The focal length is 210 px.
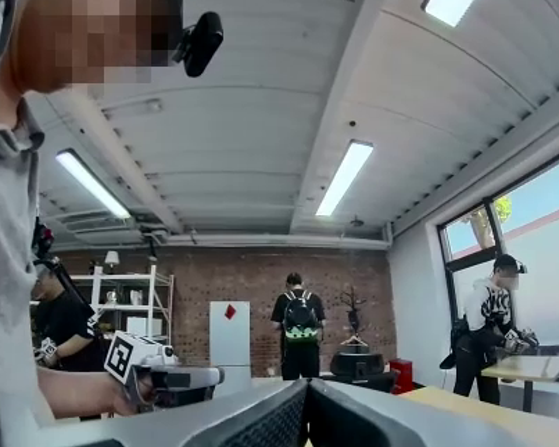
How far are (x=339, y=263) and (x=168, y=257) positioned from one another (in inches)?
114.89

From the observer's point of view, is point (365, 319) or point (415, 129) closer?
point (415, 129)

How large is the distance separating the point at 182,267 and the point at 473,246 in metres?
4.348

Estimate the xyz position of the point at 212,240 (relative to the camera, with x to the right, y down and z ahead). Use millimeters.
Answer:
(-1015, 240, 3195)

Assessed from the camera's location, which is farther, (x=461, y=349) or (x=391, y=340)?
(x=391, y=340)

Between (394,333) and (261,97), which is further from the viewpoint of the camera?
(394,333)

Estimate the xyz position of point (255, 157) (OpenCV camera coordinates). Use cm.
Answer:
(-25.0, -69.1, 225.8)

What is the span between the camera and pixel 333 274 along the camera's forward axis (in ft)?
11.232

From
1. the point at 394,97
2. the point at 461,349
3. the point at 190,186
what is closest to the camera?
the point at 461,349

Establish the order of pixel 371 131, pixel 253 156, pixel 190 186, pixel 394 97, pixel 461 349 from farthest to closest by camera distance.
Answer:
pixel 190 186
pixel 253 156
pixel 371 131
pixel 394 97
pixel 461 349

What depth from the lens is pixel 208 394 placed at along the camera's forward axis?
0.245m

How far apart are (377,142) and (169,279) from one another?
3376 mm

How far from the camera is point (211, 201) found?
300.6 centimetres

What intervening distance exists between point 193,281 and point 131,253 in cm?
128.7

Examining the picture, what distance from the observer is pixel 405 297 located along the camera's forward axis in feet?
9.688

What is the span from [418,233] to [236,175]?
2753 mm

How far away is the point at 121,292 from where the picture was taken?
2858mm

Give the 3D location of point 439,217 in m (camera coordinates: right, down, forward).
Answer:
(2.241, -0.201, 2.538)

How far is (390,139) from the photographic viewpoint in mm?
1882

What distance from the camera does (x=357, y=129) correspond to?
185.1 centimetres

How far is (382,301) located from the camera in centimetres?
324.8

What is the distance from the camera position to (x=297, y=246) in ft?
11.725

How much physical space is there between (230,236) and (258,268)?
688 mm
